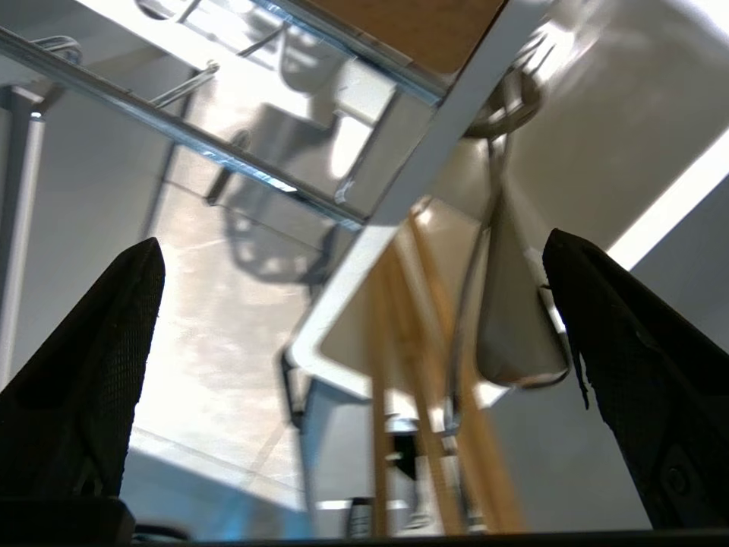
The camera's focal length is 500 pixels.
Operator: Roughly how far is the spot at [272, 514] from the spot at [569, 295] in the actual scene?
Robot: 51.2 inches
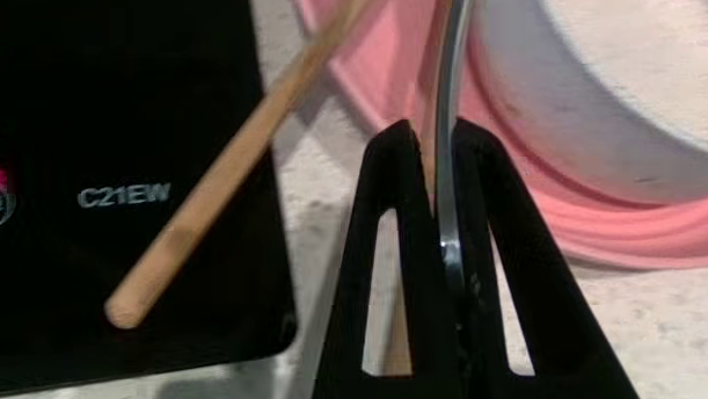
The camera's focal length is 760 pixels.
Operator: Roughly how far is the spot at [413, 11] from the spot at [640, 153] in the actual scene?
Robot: 3.2 inches
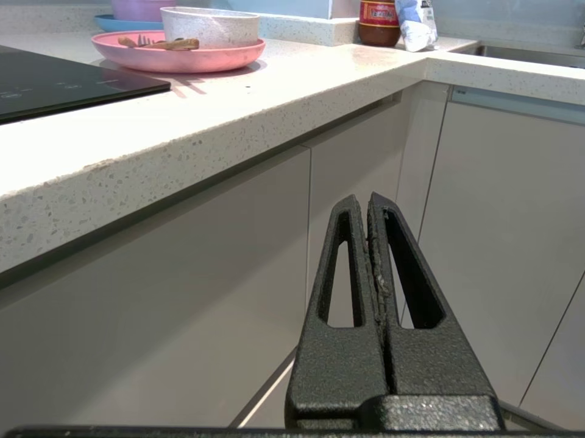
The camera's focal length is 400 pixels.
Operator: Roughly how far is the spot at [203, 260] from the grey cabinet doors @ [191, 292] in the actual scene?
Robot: 1.2 inches
